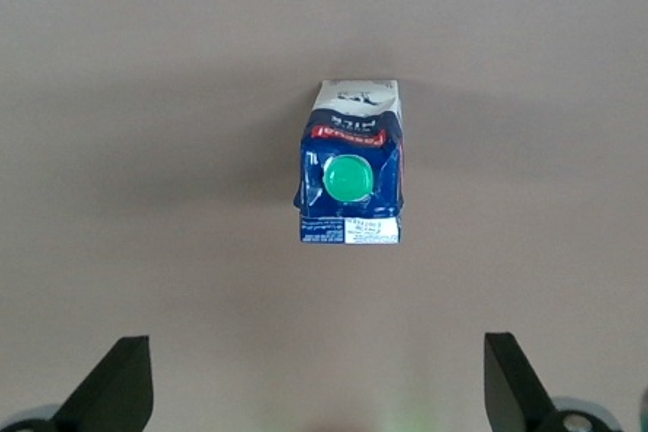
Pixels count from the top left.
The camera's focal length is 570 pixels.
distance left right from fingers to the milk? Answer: right 0.9 centimeters
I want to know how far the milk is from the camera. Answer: approx. 38.5 centimeters
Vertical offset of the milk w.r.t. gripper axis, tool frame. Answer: up 1.5 centimeters
